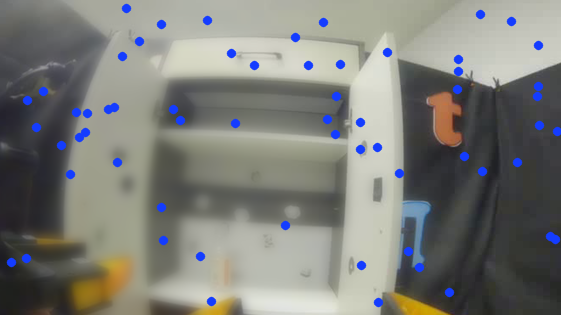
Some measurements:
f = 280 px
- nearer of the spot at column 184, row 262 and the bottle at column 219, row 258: The bottle at column 219, row 258
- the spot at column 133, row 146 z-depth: 50.8 cm
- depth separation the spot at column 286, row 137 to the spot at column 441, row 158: 34.3 cm
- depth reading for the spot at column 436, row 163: 97.0 cm
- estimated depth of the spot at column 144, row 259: 52.8 cm
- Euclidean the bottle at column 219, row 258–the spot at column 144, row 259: 22.0 cm
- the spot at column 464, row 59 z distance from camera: 147.6 cm
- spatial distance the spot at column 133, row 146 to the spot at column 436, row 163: 104.2 cm
